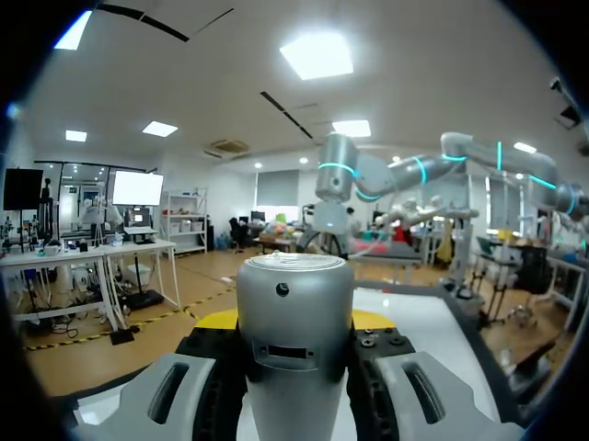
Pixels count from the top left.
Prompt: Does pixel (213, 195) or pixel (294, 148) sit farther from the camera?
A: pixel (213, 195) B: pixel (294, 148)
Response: A

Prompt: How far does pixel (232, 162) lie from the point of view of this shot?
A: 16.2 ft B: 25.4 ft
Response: A

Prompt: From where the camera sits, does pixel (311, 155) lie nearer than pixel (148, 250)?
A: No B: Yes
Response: A

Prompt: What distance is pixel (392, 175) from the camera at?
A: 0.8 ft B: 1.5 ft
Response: B

